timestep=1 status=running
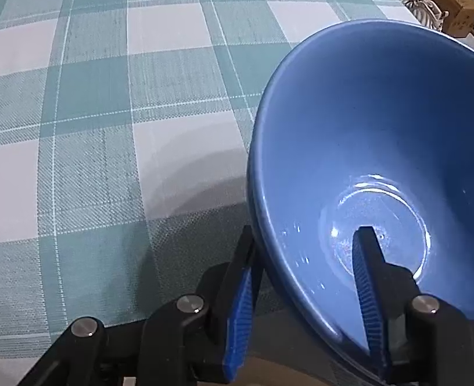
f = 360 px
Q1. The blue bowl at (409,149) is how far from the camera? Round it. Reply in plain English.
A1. It's about 20 centimetres away.

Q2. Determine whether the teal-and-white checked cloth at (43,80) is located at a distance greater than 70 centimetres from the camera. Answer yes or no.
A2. No

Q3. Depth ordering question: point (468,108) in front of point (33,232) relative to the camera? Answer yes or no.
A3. Yes

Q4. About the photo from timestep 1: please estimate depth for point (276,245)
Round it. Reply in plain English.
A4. The camera is 11 centimetres from point (276,245).

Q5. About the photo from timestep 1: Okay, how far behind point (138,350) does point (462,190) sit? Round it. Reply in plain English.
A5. 11 centimetres more distance.

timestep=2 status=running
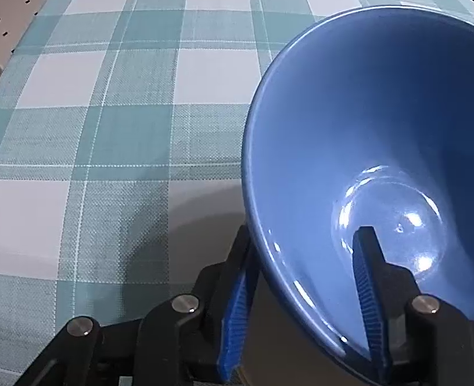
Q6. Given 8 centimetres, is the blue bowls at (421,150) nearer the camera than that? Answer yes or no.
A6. No

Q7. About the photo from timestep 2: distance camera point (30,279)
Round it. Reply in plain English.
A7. Around 23 centimetres.

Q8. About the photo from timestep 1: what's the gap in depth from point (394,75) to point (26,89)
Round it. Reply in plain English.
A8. Estimated 10 centimetres.

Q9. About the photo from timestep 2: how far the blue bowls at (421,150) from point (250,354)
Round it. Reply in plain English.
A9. Close to 16 centimetres.

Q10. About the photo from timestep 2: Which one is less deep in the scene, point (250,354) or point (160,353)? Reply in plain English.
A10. It's point (160,353).

